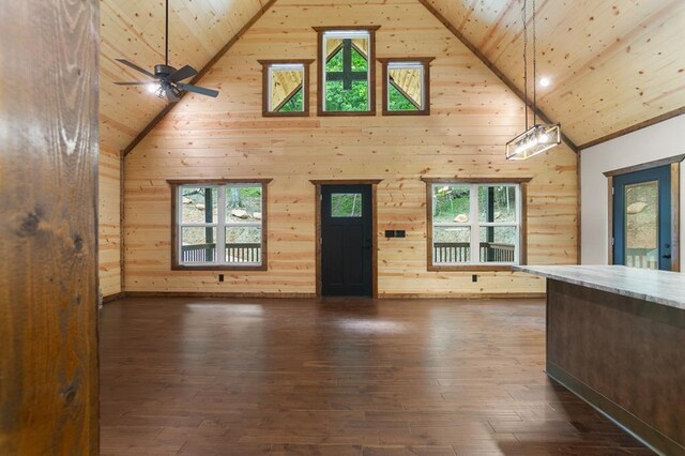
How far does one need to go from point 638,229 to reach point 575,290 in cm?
353

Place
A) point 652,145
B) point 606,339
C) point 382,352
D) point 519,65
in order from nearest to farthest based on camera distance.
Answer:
point 606,339 < point 382,352 < point 652,145 < point 519,65

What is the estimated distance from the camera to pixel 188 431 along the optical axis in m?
2.17

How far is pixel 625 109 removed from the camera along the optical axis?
4.83 meters

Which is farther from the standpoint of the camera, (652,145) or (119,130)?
(119,130)

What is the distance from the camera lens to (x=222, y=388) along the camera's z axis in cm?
275

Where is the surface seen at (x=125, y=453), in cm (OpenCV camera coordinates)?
(-124, 129, 198)

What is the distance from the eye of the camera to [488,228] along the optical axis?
6996mm

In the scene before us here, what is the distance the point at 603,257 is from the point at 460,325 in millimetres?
3109

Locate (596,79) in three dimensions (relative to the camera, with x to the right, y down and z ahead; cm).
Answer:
(348, -203, 475)

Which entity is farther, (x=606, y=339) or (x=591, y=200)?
(x=591, y=200)

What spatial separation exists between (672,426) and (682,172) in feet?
12.8

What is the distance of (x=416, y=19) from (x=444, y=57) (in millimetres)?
822

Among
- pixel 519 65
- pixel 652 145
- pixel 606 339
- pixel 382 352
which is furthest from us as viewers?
pixel 519 65

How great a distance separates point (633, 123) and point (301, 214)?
524 centimetres

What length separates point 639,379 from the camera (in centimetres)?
208

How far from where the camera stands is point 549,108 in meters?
5.91

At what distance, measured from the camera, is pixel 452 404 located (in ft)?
8.23

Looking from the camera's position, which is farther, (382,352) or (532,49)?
(532,49)

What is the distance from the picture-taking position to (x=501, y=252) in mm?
6699

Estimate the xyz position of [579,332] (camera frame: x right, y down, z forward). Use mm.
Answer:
(1790, 788, 2619)

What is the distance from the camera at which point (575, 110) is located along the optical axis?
18.2 ft

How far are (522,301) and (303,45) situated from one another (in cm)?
597
